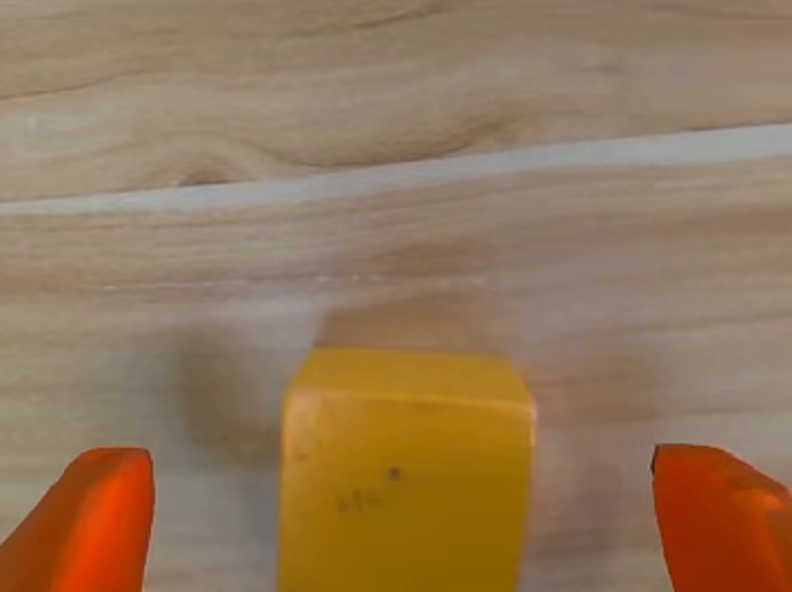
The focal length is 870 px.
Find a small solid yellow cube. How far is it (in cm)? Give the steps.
Location: (404, 488)
Opposite edges: (278, 481), (529, 497)
Apparent span = √((529 − 278)² + (497 − 481)²) = 252 px
Real span ≈ 3.9 cm
Depth = focal length × real span ÷ apparent span = 870 × 3.9 ÷ 252 = 13.5 cm
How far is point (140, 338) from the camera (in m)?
0.17
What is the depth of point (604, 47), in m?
0.15
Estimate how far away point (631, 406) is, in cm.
17.1
